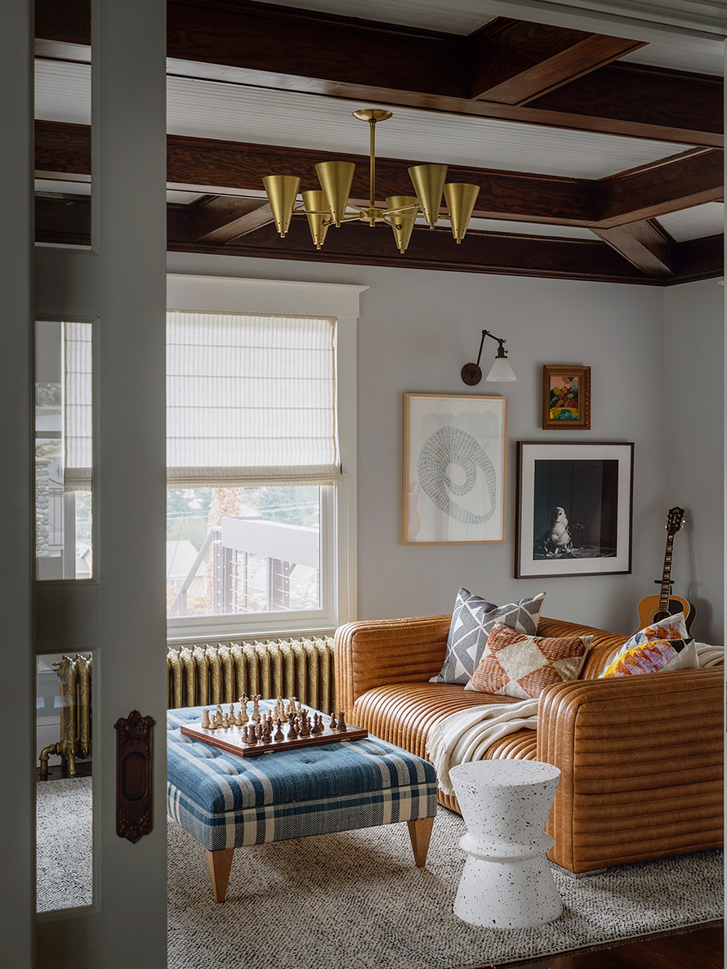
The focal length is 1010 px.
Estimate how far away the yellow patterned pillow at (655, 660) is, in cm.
408.2
